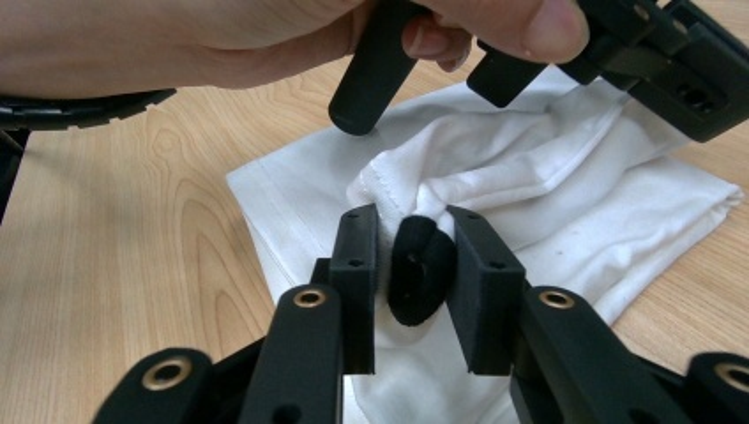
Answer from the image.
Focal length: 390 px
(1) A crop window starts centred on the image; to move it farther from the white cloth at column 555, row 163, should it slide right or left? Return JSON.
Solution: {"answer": "left"}
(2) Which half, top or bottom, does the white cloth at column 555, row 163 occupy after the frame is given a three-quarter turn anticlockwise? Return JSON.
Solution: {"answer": "bottom"}
